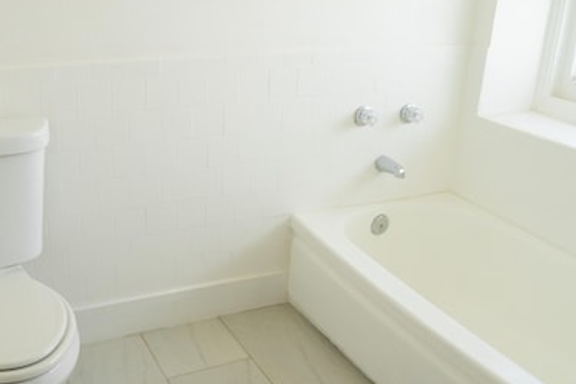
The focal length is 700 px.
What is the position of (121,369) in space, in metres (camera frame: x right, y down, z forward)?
(-0.57, 0.61, 2.33)

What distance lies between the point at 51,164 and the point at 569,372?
1.81 meters

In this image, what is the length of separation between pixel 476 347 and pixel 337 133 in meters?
1.05

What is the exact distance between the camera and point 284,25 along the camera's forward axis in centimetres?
244

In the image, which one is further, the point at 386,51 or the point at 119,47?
the point at 386,51

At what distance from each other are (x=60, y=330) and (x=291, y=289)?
1.23 meters

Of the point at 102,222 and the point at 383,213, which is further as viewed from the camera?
the point at 383,213

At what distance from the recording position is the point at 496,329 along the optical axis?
2585 mm

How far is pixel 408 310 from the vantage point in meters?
2.07

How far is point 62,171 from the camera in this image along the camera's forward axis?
87.8 inches

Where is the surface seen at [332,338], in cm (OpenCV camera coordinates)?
(16, 53, 251)

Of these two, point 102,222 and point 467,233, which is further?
point 467,233

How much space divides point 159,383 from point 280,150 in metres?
0.93

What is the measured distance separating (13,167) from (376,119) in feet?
4.45

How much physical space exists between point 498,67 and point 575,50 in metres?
0.28

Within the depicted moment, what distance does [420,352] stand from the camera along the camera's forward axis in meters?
2.05

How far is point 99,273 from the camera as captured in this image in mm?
2415

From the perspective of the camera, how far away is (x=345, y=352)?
2.44 m

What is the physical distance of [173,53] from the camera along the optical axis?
2293 mm

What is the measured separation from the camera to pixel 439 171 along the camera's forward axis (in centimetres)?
295

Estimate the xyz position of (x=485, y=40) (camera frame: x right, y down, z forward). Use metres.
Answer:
(0.73, -0.56, 2.72)
